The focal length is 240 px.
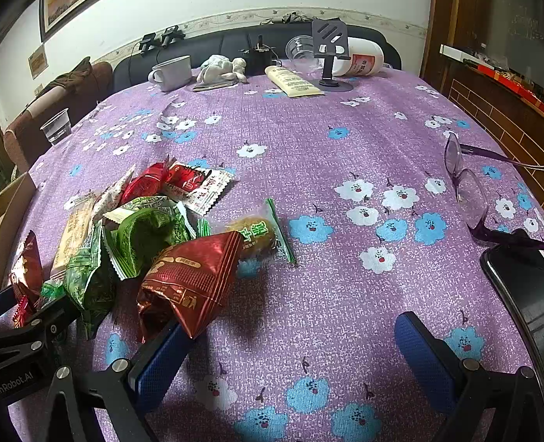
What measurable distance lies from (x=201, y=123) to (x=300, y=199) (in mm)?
181

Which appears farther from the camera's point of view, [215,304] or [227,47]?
[227,47]

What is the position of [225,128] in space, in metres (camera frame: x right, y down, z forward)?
(-0.052, -0.103, 0.250)

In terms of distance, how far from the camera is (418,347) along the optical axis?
0.234 feet

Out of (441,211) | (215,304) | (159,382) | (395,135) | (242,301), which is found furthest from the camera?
(395,135)

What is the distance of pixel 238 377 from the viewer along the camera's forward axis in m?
0.09

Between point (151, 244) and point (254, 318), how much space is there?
2.67 inches

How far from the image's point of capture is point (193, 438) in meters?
0.07

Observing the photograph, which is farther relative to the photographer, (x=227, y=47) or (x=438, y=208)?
(x=227, y=47)

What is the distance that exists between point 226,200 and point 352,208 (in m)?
0.09

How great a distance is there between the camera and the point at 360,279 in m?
0.12

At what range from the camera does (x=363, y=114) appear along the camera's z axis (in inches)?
9.92

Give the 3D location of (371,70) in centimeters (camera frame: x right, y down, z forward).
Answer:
(18.6, -30.7, 37.7)

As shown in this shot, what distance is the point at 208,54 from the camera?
44.27 inches

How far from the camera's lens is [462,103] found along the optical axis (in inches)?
30.03

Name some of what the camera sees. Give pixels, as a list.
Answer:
- phone [539, 323]

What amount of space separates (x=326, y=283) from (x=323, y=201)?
62 mm

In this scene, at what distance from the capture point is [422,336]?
0.07 m
